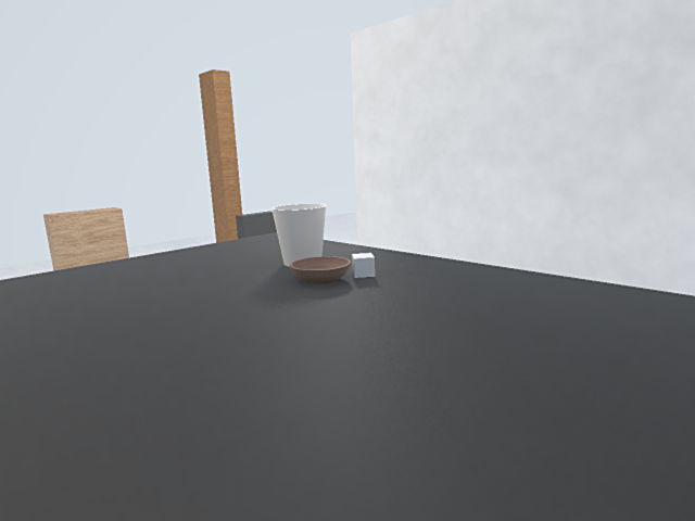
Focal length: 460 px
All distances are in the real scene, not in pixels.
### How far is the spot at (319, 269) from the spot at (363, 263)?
7.0 centimeters

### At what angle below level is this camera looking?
13°

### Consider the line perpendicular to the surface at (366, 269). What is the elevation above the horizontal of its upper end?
0°

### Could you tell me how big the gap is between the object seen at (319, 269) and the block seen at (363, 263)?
0.5 centimeters

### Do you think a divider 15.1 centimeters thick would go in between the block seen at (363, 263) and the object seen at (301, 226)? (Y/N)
N

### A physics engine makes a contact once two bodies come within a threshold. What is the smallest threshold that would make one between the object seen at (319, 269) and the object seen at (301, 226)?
4.4 centimeters

